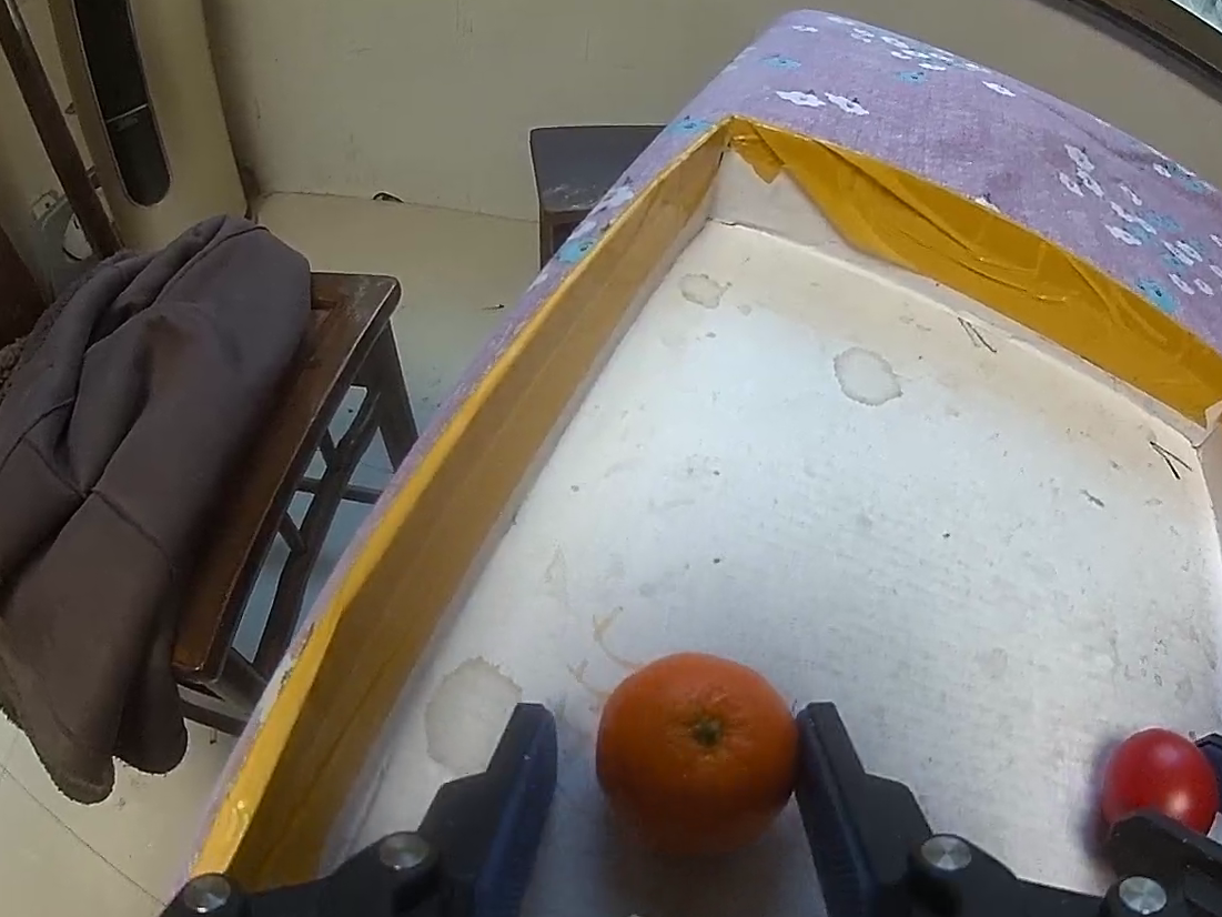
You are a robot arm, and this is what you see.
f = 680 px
<question>After rotating the image a quarter turn to the right, would the orange near x=696, y=752 sit above or below the tomato near x=1155, y=778?</question>
<answer>Above</answer>
<question>If a detector's box for the orange near x=696, y=752 landed squarely on the tomato near x=1155, y=778, is the box displaced to the left or right of where it belongs?</question>
<answer>Right</answer>
